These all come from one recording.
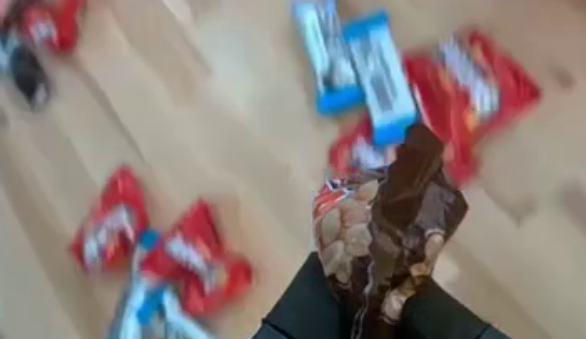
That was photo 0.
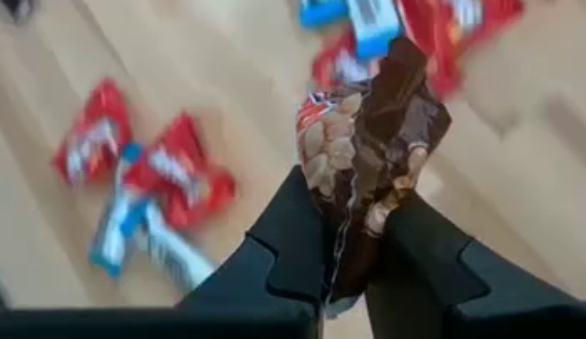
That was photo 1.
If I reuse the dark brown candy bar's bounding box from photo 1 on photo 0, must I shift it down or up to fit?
Down.

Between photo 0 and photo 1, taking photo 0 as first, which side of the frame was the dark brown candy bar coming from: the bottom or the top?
The bottom.

